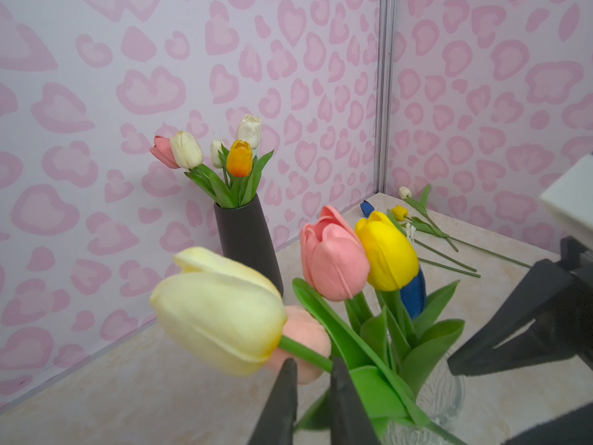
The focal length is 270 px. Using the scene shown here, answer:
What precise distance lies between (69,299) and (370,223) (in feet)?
1.749

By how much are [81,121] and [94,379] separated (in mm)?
378

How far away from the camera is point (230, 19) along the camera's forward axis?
48.4 cm

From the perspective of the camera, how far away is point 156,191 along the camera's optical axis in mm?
496

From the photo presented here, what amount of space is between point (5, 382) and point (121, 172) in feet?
1.170

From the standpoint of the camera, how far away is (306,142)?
26.37 inches

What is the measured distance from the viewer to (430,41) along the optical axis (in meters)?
0.641

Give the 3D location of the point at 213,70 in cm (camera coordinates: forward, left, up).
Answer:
(49.3, 14.9, 25.9)

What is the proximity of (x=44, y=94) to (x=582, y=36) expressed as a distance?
0.874 meters

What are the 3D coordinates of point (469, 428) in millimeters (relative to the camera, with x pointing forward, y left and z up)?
(322, -216, -240)

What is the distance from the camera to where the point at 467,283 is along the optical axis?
509 mm

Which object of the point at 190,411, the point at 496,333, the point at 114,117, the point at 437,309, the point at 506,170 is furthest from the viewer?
the point at 506,170

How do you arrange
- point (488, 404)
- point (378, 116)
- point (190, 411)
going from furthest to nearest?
point (378, 116) → point (190, 411) → point (488, 404)

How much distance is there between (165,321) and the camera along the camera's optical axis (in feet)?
0.337

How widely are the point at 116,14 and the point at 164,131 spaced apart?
0.156 meters

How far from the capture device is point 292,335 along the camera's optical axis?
121 millimetres

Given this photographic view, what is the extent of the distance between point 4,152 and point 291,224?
0.520 m

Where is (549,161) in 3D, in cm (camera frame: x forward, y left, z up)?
(54.9, -55.4, 12.5)

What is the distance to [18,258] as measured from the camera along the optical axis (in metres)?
0.410

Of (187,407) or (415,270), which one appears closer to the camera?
(415,270)

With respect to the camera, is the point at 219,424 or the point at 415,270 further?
the point at 219,424

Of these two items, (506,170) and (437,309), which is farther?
(506,170)

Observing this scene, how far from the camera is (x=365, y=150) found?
0.821 meters
